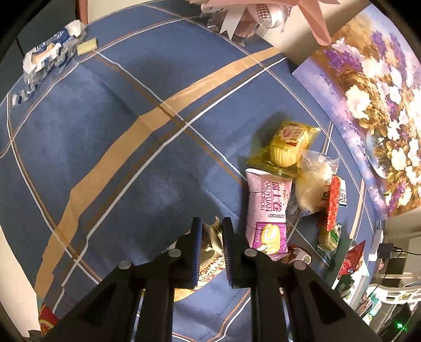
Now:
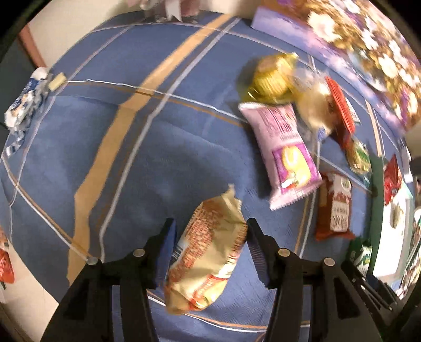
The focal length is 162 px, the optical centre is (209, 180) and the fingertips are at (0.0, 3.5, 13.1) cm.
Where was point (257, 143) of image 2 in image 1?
[248, 207]
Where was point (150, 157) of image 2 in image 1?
[150, 183]
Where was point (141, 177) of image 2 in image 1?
[137, 198]
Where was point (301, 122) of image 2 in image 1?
[293, 197]
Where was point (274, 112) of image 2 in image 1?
[273, 187]
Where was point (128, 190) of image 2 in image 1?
[123, 206]
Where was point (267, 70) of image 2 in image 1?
[287, 141]
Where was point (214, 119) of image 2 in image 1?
[219, 169]
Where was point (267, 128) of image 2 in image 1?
[261, 201]
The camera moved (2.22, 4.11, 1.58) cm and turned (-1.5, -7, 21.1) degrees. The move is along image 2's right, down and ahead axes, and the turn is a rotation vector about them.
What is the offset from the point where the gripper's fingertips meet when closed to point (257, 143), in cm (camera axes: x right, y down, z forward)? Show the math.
Same point in image 1: (248, 207)
Lens distortion: too large to triangulate
Depth: about 16.6 cm
Right of the camera: about 5.1 cm
Down from the camera: about -4.1 cm
Offset = (right, down, depth) - fingertips = (5.1, -4.1, 16.6) - (0.0, 3.5, 13.1) = (5.1, -7.6, 3.5) cm
Between the fingers? no
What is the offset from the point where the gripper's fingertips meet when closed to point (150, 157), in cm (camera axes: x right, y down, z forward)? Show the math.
Same point in image 1: (150, 183)
Lens distortion: too large to triangulate
Depth: about 15.2 cm
Right of the camera: about -5.9 cm
Down from the camera: about -2.3 cm
Offset = (right, down, depth) - fingertips = (-5.9, -2.3, 15.2) - (0.0, 3.5, 13.1) = (-5.9, -5.8, 2.1) cm
Between the fingers? no
